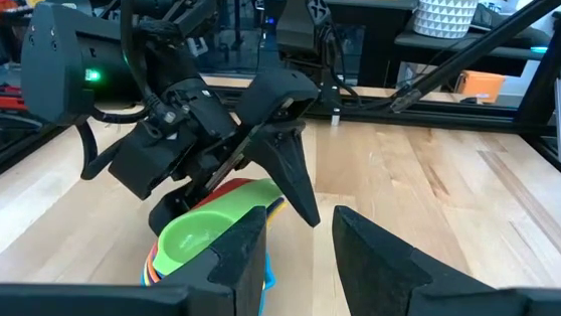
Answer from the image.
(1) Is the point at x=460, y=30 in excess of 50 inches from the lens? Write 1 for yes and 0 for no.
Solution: 0
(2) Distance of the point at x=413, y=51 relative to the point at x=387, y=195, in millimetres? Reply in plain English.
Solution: Straight-line distance, the point at x=387, y=195 to the point at x=413, y=51: 581 millimetres.
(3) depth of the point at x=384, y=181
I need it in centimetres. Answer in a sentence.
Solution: From the lens, the point at x=384, y=181 is about 41 centimetres away.
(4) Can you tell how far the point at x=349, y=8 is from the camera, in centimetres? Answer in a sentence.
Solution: Seen from the camera, the point at x=349, y=8 lies at a depth of 83 centimetres.
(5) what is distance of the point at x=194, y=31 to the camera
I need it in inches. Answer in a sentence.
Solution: The point at x=194, y=31 appears at a camera distance of 10 inches.
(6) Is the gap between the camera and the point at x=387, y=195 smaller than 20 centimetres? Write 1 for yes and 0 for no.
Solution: 0
